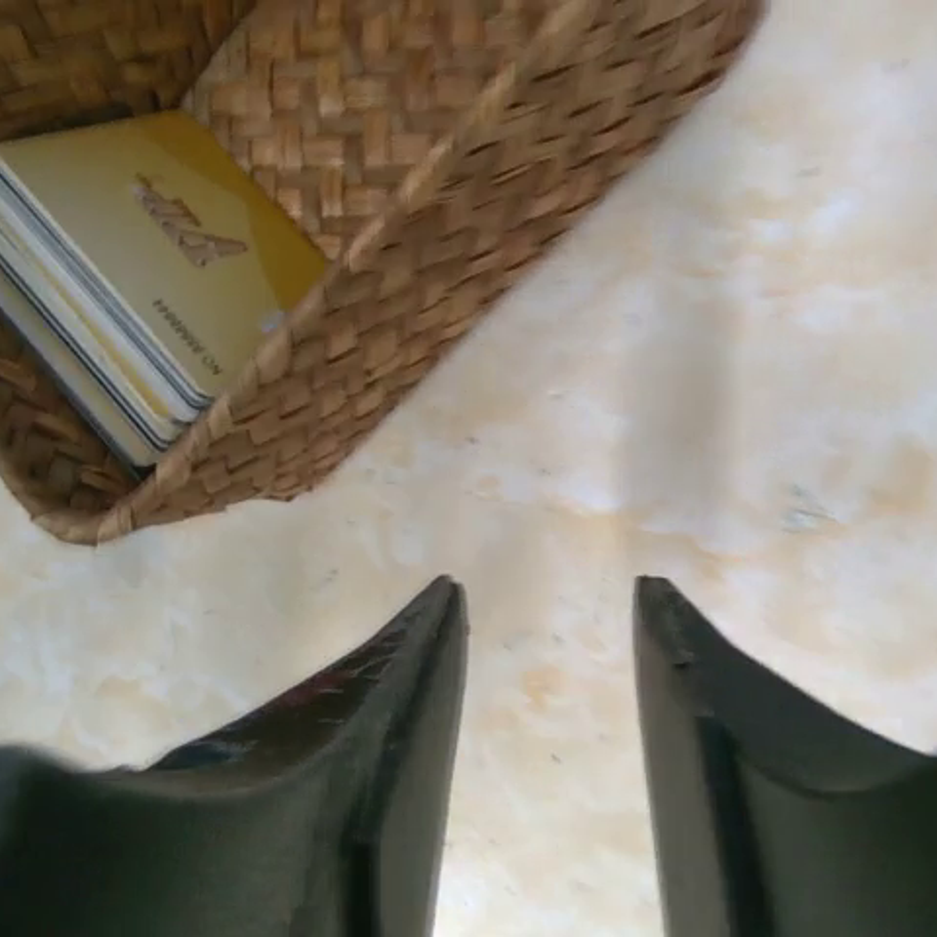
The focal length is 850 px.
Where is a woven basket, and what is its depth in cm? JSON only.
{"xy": [488, 198], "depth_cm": 16.7}
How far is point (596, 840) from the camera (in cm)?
24.3
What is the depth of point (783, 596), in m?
0.22
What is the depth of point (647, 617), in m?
0.13
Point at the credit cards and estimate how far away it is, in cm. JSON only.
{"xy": [127, 276], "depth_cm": 20.3}
